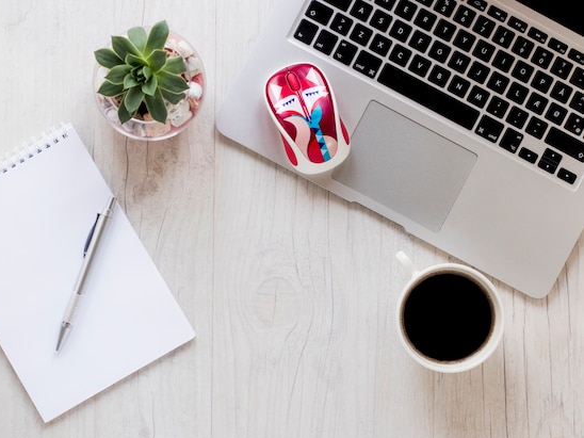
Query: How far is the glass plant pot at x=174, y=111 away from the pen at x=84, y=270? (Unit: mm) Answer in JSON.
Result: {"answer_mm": 156}
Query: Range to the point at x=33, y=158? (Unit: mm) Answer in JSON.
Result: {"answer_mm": 930}
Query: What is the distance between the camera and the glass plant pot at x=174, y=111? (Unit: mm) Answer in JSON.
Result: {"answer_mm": 888}
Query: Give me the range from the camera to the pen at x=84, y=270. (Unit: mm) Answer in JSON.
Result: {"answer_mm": 922}
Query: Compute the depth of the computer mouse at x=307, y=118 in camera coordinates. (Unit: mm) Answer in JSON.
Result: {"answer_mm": 889}
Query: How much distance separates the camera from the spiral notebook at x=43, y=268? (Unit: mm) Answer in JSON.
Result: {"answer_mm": 932}
